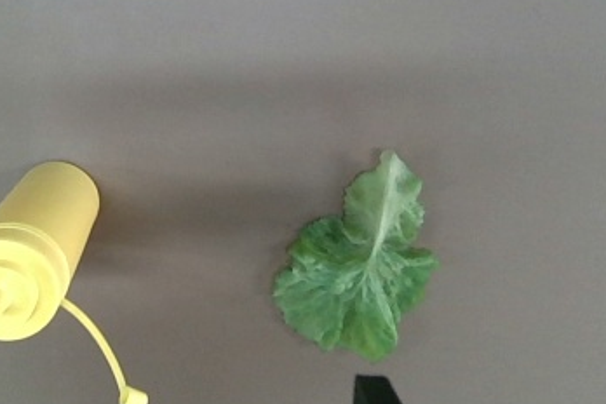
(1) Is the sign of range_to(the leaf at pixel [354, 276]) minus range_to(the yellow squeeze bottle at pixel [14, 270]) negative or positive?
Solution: positive
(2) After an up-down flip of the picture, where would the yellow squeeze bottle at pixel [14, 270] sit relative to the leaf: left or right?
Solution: left
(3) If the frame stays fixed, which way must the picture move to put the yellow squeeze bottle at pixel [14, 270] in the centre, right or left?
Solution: right
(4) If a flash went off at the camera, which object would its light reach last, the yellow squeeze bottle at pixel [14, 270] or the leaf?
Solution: the leaf
